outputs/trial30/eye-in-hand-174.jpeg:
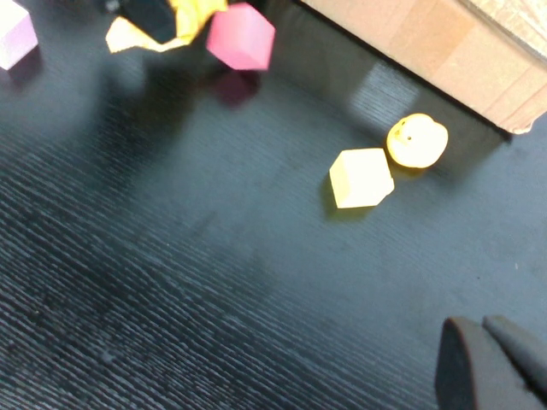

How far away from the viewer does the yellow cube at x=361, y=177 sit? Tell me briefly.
40.5 centimetres.
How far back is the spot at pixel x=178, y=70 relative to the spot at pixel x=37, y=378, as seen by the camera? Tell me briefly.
By about 10.9 centimetres.
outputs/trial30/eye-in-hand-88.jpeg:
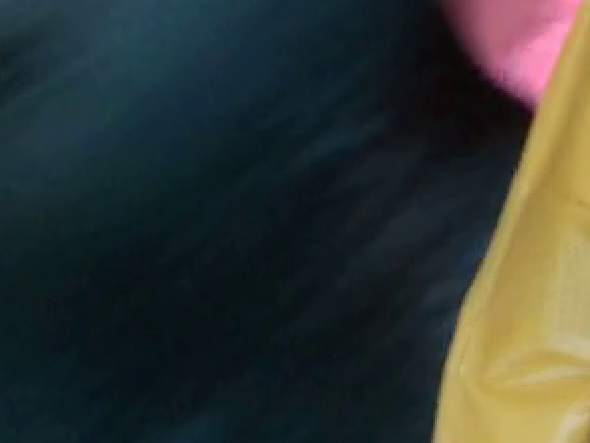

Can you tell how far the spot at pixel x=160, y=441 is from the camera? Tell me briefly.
Depth: 17.2 centimetres.
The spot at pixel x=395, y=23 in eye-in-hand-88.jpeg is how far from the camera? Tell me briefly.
19.0 centimetres, roughly.
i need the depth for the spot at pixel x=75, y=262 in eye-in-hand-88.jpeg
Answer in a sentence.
It's roughly 17.5 centimetres from the lens.
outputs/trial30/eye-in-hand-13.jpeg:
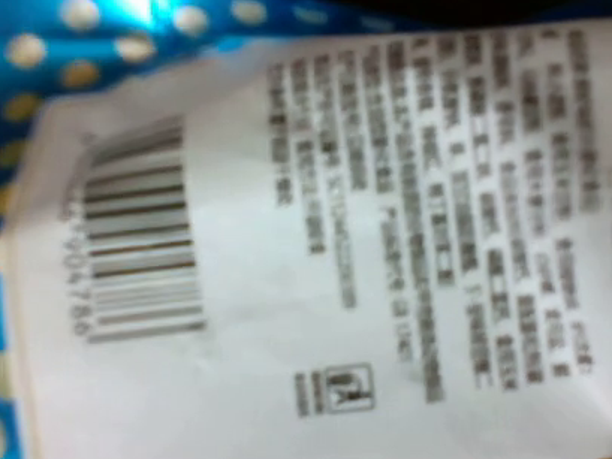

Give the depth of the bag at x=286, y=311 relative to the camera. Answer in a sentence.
The bag at x=286, y=311 sits about 11.3 centimetres away.
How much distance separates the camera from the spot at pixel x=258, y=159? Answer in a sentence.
The depth is 11.8 centimetres.
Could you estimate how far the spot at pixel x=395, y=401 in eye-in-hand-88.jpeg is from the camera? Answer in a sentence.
It's roughly 17.8 centimetres from the lens.
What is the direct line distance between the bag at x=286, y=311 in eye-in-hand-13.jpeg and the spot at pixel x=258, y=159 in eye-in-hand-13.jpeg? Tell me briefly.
Best guess: 2.0 centimetres.
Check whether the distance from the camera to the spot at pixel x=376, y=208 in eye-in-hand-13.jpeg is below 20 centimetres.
yes
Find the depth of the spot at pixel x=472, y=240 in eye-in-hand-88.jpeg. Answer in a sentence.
It's 18.5 centimetres away.
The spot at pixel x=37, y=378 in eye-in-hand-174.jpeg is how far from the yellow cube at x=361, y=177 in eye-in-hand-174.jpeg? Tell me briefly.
Straight line: 26.8 centimetres.
